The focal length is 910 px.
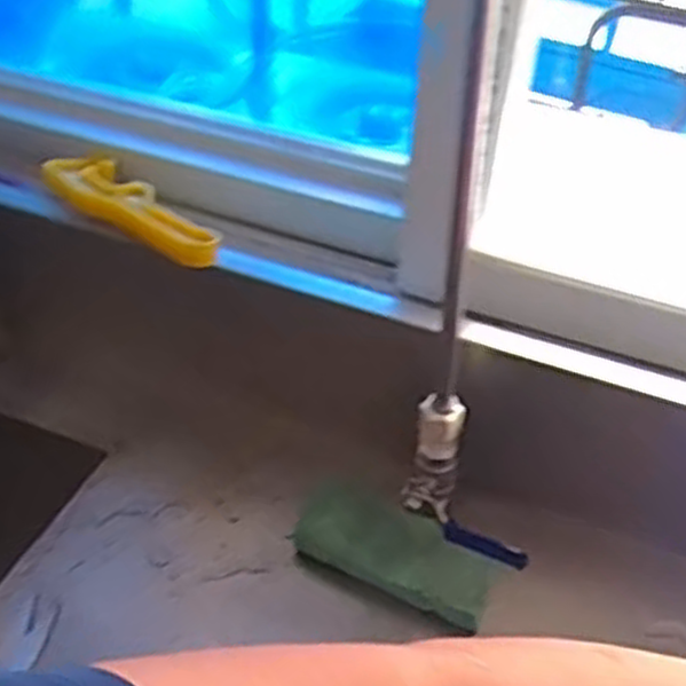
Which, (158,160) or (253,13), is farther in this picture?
(253,13)

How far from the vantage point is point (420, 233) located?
2.192 feet

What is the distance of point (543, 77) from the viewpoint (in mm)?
2008

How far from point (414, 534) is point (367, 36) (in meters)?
0.76

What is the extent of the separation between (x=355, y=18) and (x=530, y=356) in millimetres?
680

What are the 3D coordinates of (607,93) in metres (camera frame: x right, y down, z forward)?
(0.734, -0.691, 2.557)

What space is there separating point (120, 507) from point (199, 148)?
31.6cm

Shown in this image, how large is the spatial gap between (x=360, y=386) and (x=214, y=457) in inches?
5.66

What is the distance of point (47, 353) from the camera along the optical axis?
31.59 inches

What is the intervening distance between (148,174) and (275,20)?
30.1 cm

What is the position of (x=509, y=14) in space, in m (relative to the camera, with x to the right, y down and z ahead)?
(0.102, -0.203, 0.571)

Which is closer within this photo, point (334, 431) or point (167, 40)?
point (334, 431)

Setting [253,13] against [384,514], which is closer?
[384,514]

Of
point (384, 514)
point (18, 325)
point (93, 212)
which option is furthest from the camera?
point (18, 325)

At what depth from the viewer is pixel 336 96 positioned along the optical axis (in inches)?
39.33

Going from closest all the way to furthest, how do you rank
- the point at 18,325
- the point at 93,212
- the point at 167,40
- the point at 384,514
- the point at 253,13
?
the point at 384,514, the point at 93,212, the point at 18,325, the point at 253,13, the point at 167,40

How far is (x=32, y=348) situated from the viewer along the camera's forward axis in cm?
80.6

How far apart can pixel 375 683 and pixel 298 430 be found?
0.47 metres

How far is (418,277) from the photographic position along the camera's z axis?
27.57 inches

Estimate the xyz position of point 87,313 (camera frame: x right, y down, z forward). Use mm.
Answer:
(-218, -25, 781)

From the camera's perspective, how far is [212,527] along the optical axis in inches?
27.10

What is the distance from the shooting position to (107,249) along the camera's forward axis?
2.426 feet

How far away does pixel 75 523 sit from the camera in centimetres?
68.6
